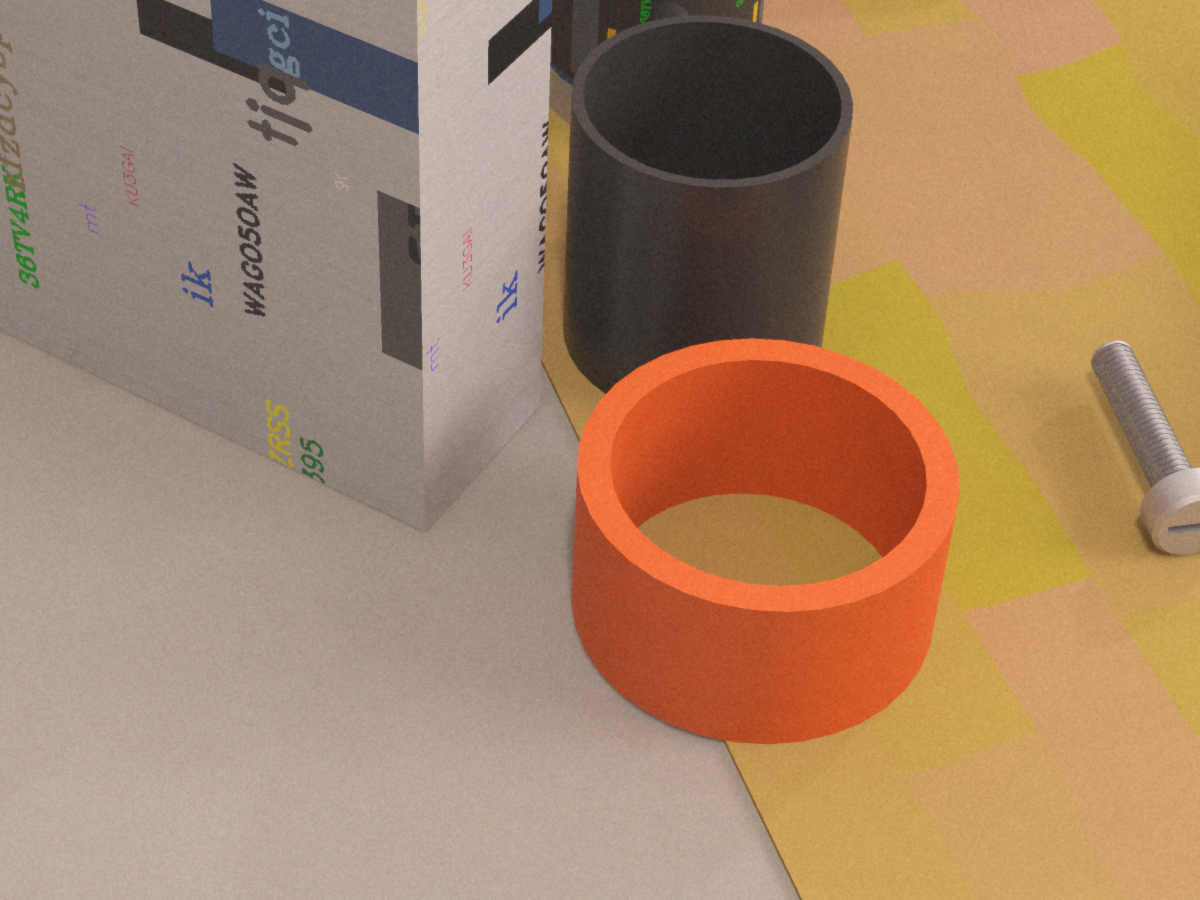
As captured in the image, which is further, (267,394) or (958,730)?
(267,394)

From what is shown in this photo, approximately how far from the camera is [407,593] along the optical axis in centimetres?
64.9

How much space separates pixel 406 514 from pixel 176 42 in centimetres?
13.8

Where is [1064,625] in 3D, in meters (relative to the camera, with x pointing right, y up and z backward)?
(0.117, -0.044, -0.647)

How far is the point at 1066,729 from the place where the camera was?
24.53 inches

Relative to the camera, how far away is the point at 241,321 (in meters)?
0.649

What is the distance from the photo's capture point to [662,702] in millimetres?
616

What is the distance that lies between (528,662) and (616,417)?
6.5 centimetres

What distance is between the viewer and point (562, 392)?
0.700 meters

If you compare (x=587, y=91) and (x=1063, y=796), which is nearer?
(x=1063, y=796)

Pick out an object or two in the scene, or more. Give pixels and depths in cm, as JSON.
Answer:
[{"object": "mug", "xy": [698, 234], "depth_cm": 64.8}]

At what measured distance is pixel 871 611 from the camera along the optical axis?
1.940ft

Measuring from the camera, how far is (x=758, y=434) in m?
0.660

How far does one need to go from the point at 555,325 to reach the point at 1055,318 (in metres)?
0.142

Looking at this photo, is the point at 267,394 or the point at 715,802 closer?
the point at 715,802

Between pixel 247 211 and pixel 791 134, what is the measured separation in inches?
6.35

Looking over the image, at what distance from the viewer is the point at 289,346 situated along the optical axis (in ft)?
2.117

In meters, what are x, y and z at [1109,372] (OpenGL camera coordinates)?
(0.138, 0.021, -0.693)
